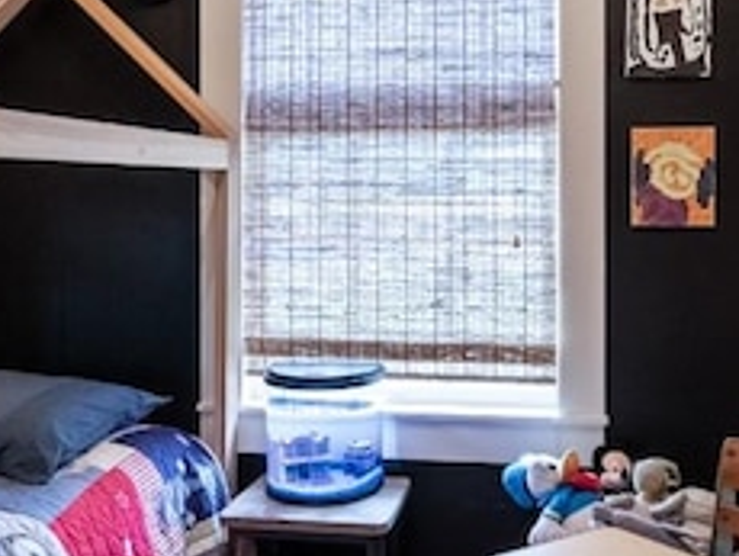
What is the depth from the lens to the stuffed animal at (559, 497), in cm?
266.8
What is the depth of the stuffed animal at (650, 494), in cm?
262.9
